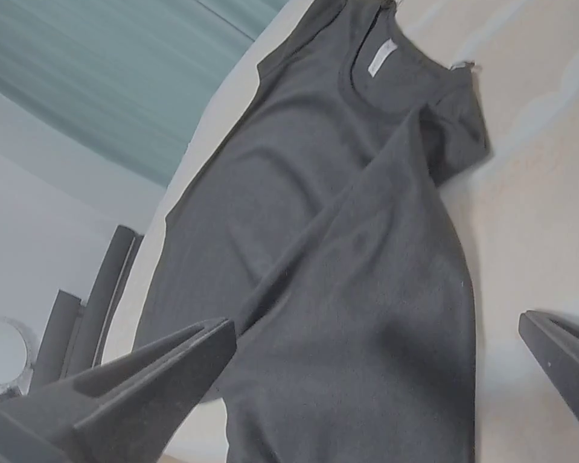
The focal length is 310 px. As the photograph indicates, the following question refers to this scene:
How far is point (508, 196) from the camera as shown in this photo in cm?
9.9

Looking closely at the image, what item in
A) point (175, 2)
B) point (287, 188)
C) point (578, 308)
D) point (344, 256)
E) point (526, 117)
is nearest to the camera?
point (578, 308)

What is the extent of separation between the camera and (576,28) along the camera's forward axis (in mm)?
81

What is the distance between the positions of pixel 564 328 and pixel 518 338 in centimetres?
1.8

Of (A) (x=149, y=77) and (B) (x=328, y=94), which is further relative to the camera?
(A) (x=149, y=77)

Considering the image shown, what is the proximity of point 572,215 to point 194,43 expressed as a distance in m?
2.006

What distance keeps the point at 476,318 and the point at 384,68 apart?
18.7cm

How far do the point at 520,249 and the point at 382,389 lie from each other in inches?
2.91

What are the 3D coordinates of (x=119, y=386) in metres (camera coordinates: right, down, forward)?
(-0.038, 0.035, 0.066)

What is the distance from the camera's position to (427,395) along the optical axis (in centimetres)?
10.0

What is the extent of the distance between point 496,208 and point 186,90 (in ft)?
7.126

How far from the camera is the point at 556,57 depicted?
0.089m

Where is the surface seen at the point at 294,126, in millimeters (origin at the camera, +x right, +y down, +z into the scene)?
(3, -104, 303)

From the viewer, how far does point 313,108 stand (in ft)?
0.929

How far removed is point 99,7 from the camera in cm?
147.5

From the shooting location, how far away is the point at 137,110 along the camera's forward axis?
2115 mm

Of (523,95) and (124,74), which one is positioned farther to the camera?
(124,74)

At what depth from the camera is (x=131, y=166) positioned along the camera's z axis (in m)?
2.643

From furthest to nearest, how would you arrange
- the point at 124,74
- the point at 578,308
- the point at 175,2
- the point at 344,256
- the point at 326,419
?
1. the point at 124,74
2. the point at 175,2
3. the point at 344,256
4. the point at 326,419
5. the point at 578,308

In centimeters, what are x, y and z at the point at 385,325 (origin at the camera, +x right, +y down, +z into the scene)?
(3.7, 3.9, 12.3)

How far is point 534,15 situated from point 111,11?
2172mm

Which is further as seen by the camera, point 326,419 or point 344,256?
point 344,256

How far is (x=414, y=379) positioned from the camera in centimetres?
10.5
